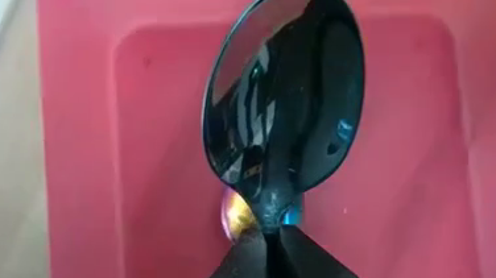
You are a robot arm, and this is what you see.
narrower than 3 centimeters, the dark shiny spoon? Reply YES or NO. NO.
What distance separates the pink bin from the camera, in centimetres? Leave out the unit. 20.3
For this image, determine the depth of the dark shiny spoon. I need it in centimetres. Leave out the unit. 10.4
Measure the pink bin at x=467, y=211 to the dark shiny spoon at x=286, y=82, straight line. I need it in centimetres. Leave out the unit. 14.7
